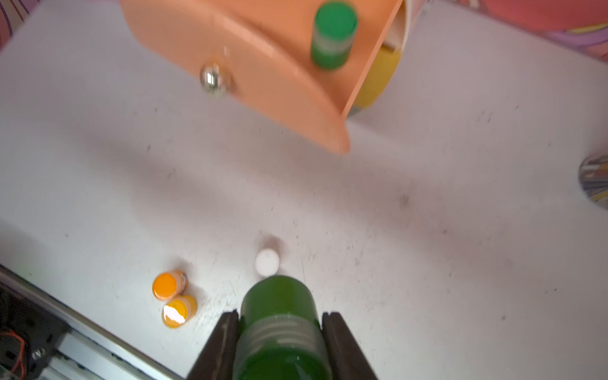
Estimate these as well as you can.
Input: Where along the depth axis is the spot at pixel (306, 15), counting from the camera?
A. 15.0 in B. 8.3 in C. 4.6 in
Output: B
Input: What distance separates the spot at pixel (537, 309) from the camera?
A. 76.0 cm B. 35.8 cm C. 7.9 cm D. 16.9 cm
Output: B
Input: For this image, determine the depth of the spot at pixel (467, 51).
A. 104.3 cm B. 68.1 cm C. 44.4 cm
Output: C
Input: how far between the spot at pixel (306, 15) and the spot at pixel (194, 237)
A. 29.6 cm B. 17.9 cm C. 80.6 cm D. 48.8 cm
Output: A
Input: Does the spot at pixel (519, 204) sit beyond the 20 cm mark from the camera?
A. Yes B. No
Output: A
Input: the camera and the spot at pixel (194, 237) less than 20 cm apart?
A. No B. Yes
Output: A
